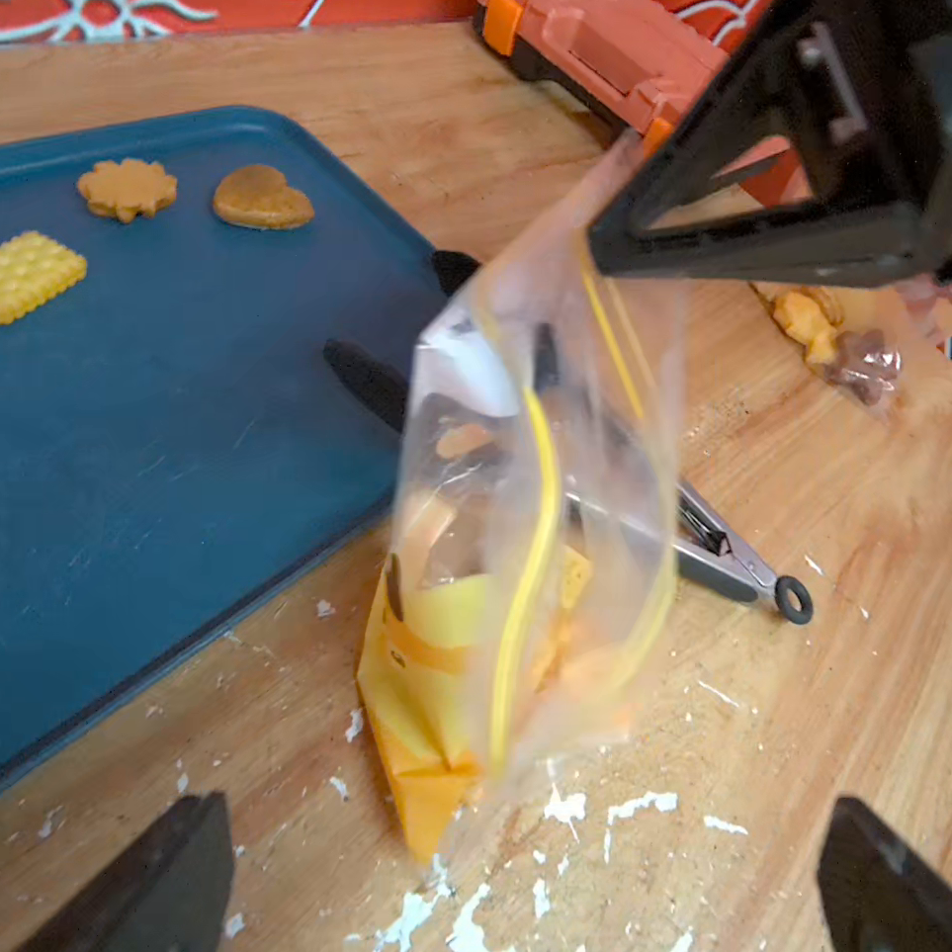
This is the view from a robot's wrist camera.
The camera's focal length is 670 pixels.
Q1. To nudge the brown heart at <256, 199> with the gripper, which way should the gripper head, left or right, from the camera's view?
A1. left

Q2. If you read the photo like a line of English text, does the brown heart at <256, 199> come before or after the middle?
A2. before

